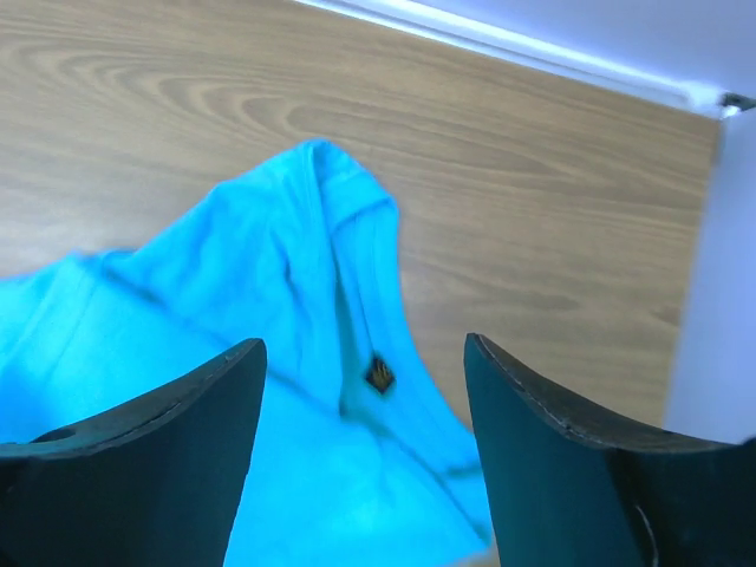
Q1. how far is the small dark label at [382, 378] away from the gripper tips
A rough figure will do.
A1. 4 in

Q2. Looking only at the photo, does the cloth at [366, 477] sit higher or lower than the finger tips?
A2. lower

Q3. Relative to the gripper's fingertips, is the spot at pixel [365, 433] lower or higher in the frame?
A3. lower

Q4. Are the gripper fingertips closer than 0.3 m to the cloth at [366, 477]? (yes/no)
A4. yes

